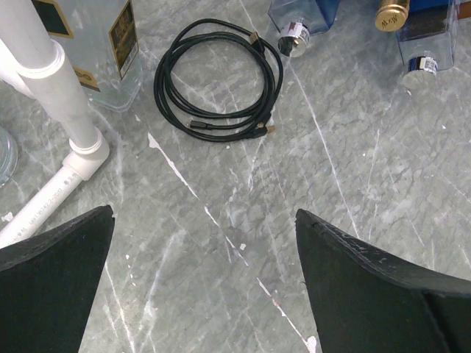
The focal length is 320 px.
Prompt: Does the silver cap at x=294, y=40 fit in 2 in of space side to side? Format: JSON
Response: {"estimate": true}

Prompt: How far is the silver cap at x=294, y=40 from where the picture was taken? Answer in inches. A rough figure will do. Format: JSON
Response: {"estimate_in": 14}

